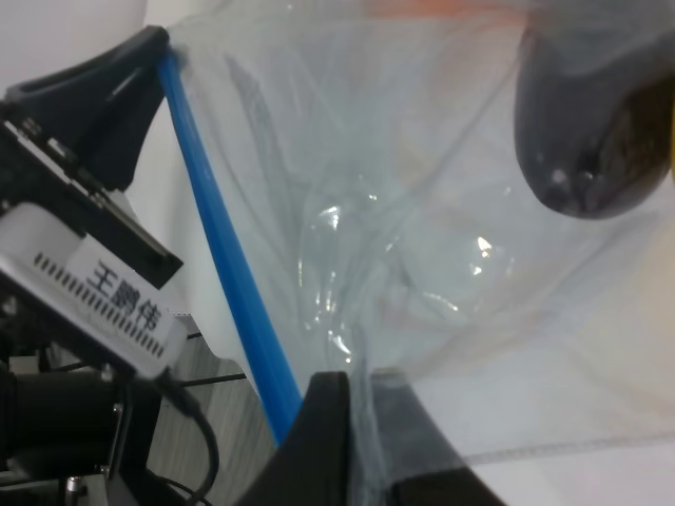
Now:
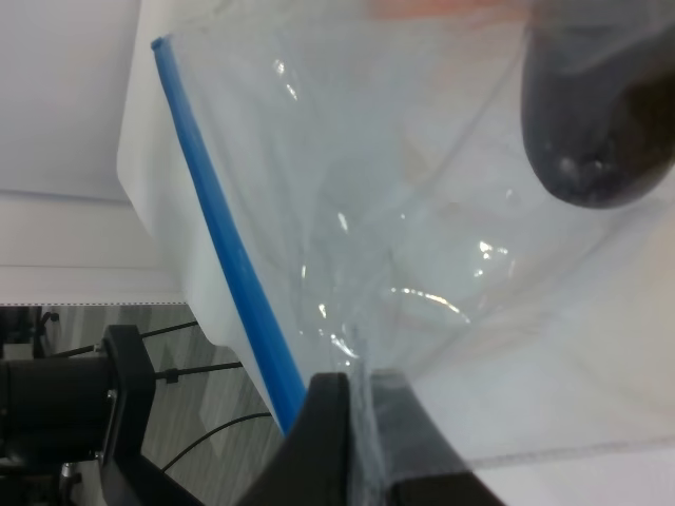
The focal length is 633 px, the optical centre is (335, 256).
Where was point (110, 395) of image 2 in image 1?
[115, 409]
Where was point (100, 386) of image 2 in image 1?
[106, 399]
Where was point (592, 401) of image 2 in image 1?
[597, 413]
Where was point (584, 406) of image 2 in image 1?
[590, 418]
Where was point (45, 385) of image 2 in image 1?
[51, 399]
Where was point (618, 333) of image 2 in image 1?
[623, 345]
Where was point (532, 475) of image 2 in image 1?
[538, 489]
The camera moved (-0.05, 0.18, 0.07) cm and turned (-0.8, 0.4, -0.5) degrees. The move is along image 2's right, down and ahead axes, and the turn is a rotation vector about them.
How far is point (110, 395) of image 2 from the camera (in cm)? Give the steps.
Match in image 1: (115, 409)
Lens distortion: small
Corrected for the turn = (115, 409) rotated by (0.8, -0.4, 0.5) degrees = (109, 398)
Parallax in y = 398 − 395 = 3 px, too small to triangulate
Depth by eye ≈ 61.0 cm
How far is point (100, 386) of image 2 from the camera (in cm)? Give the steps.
Match in image 1: (106, 399)
Lens distortion: small
Corrected for the turn = (106, 399) rotated by (0.8, -0.4, 0.5) degrees = (100, 388)
Parallax in y = 388 − 386 = 2 px, too small to triangulate
Depth by eye ≈ 60.9 cm
